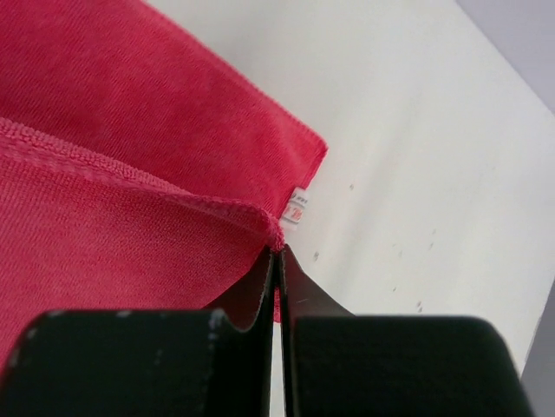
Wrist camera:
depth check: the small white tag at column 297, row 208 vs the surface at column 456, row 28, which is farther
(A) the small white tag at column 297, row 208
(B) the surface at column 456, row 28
B
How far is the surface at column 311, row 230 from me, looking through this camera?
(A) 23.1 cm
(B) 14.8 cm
A
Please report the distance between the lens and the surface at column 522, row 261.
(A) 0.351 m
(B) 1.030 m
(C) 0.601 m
A
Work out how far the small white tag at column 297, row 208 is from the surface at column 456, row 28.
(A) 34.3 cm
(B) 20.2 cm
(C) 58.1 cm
B
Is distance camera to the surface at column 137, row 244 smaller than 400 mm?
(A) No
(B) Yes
B
